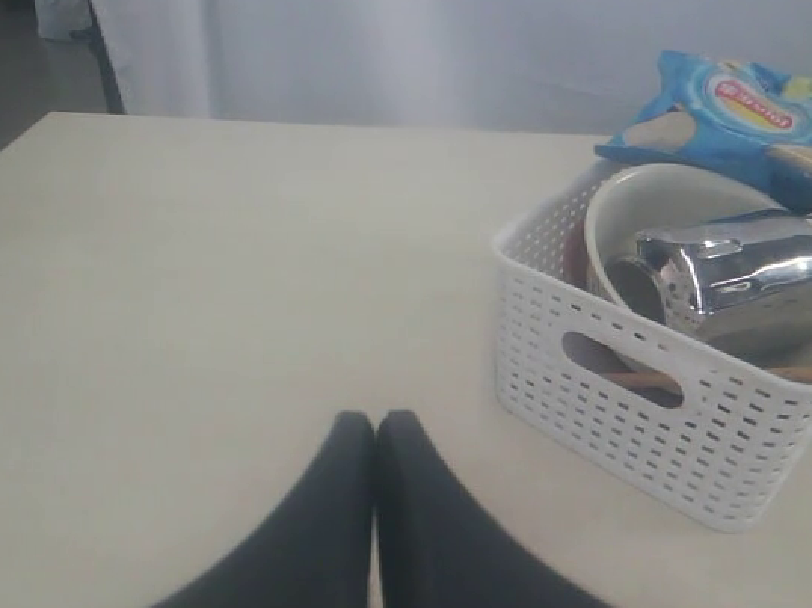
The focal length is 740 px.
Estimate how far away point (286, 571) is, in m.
0.070
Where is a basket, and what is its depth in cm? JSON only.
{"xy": [713, 451], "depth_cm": 29.7}
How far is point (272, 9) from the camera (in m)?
0.863
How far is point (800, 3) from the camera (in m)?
0.856
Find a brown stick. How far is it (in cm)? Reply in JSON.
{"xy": [803, 374], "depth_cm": 27.6}
